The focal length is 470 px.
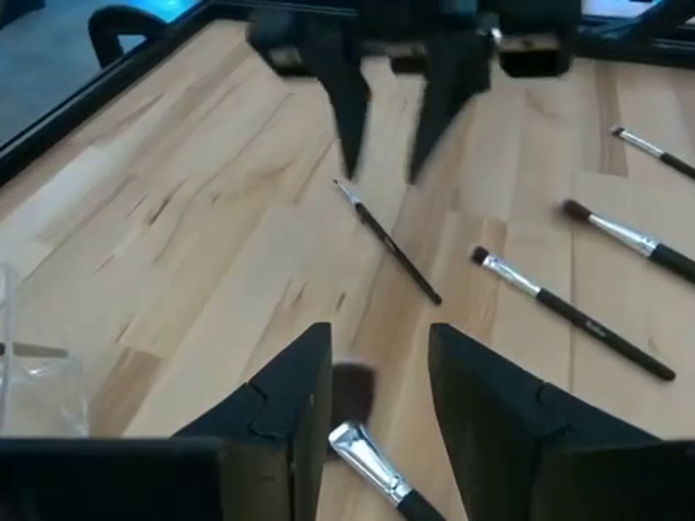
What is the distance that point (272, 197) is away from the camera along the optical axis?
368 mm

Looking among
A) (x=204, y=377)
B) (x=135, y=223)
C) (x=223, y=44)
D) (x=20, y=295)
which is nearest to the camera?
(x=204, y=377)

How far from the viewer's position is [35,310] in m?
0.295

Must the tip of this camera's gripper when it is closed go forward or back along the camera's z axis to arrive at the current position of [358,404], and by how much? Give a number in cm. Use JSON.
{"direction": "forward", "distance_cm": 14.1}

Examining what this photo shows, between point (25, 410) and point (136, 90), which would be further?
point (136, 90)

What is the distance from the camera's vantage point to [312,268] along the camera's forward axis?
1.041 ft

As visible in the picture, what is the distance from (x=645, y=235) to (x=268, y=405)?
0.334 m

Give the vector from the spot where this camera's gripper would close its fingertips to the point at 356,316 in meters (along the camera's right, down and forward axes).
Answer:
(-0.003, 0.014, 0.180)

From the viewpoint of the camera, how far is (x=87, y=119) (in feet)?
1.487

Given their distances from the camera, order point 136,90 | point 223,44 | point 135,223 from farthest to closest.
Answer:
point 223,44, point 136,90, point 135,223

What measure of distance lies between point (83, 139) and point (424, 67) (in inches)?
12.94

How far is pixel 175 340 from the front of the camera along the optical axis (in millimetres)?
279

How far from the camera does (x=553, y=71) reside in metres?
0.266

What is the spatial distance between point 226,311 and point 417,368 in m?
0.122

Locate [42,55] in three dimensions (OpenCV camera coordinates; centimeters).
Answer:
(-164.8, -110.8, 249.6)

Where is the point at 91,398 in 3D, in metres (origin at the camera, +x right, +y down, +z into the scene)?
(-0.141, 0.076, 0.254)

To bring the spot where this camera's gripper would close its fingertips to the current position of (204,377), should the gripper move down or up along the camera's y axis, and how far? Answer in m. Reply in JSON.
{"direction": "down", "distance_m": 0.046}

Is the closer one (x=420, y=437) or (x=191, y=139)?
(x=420, y=437)

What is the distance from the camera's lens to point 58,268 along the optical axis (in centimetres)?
32.1

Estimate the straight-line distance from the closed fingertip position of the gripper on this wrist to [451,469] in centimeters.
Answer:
14.9

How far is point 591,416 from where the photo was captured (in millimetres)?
65

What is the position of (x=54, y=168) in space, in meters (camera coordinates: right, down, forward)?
(-0.253, -0.079, 0.399)

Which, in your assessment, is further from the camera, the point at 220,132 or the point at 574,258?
the point at 220,132

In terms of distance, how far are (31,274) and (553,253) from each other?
35.9 cm

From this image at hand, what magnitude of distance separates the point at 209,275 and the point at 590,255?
25.8 cm

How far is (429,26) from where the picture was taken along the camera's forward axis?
0.248 meters

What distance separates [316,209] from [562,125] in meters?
0.245
